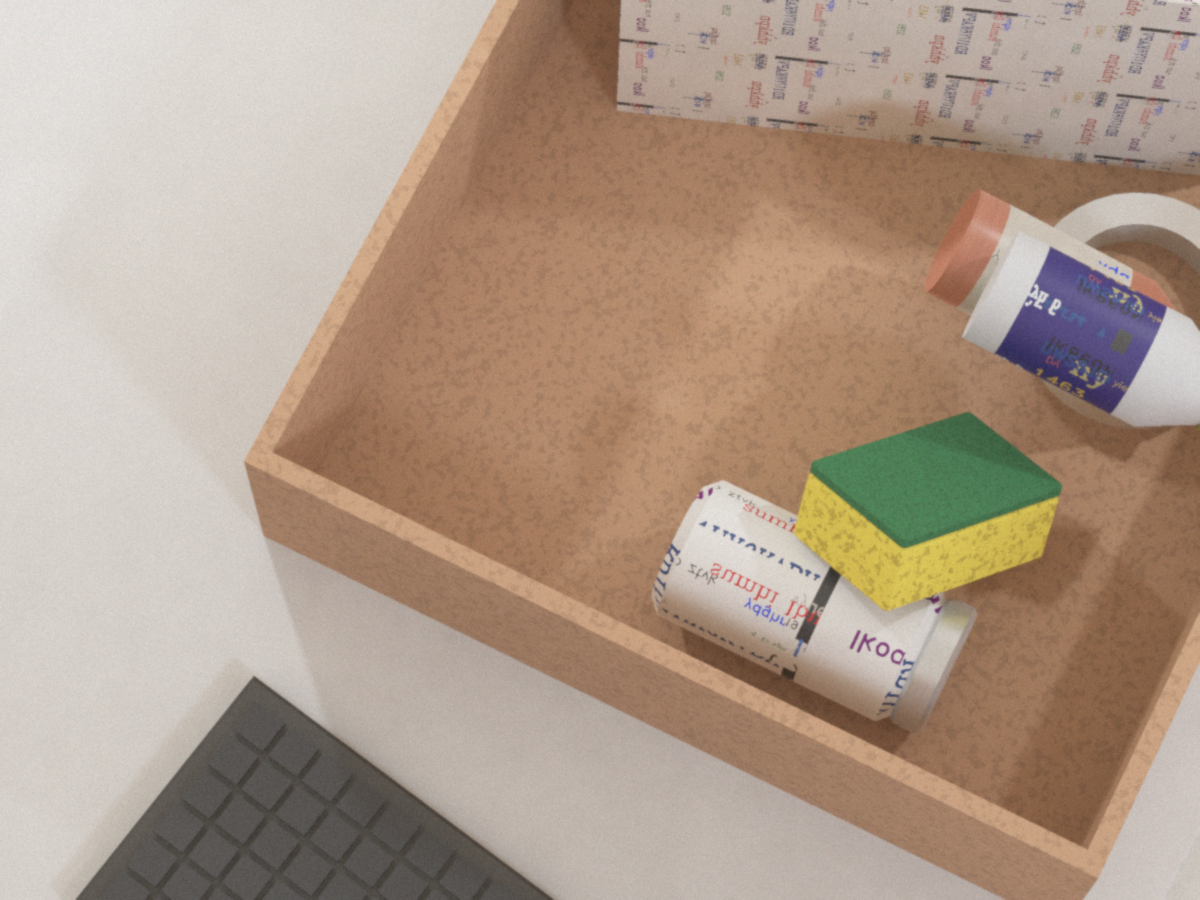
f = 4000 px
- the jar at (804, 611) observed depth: 5.7 ft
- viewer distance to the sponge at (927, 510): 5.6 ft
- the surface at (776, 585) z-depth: 5.7 ft
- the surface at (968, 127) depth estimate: 6.0 ft
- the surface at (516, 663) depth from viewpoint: 5.9 ft
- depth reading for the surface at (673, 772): 5.9 ft
